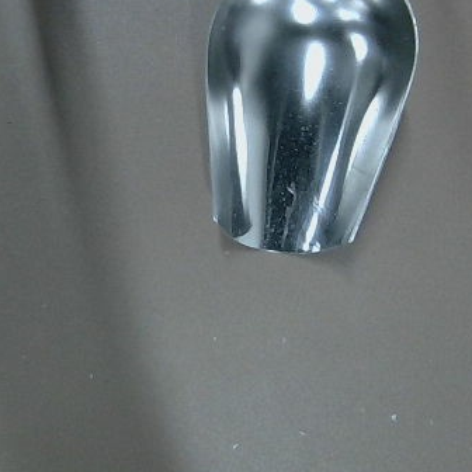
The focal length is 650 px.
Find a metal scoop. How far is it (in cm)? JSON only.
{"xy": [311, 135], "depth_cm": 31.1}
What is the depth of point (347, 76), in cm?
30.5
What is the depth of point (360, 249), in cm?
33.7
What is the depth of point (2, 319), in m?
0.338
